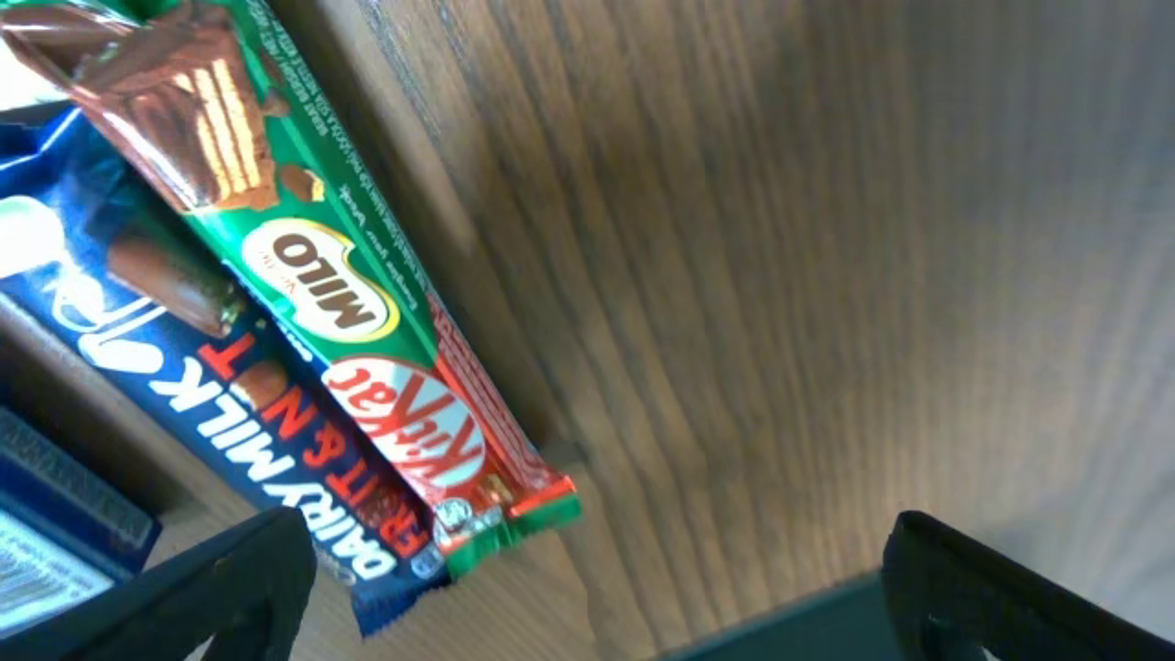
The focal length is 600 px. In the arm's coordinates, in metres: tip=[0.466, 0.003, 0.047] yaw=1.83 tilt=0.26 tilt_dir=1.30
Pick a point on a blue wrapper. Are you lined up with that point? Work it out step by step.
Blue wrapper: pixel (107, 274)
Where the gripper would land: (534, 342)
Gap right in the image ≈ -0.073 m
Gap up in the image ≈ 0.034 m
Image right, in the arm's axes = (cos(yaw), sin(yaw)) = (cos(1.83), sin(1.83)) = (-0.256, 0.967)
Image up, in the arm's axes = (-sin(yaw), cos(yaw)) = (-0.967, -0.256)
Move = gap right · image right + gap up · image up = -0.073 · (-0.256, 0.967) + 0.034 · (-0.967, -0.256) = (-0.014, -0.079) m
Target = tip + move = (0.466, 0.003) + (-0.014, -0.079) = (0.452, -0.076) m
Length of the move = √((-0.014)² + (-0.079)²) = 0.080 m
Lined up (within 0.02 m)? 0.080 ≥ 0.02, so no
